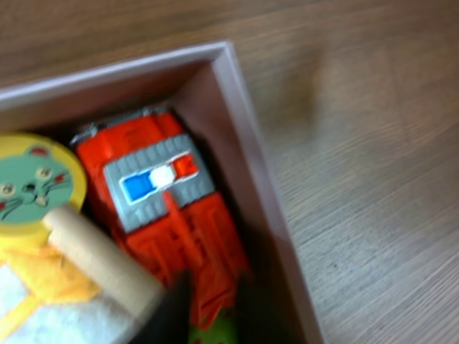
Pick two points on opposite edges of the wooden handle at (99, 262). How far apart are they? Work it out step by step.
Actual size ≈ 1.3 cm
Endpoints: (89, 275), (115, 245)
Size in pixels = √((115 - 89)² + (275 - 245)²) = 40 px
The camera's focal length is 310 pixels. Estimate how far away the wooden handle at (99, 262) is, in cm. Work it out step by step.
Distance = focal length × actual size / size in pixels = 310 × 1.3 / 40 = 10.1 cm
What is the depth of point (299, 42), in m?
0.235
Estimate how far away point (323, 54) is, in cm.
24.4
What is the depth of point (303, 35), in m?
0.237
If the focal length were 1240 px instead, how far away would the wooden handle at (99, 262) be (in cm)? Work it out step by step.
Distance = focal length × actual size / size in pixels = 1240 × 1.3 / 40 = 40.3 cm
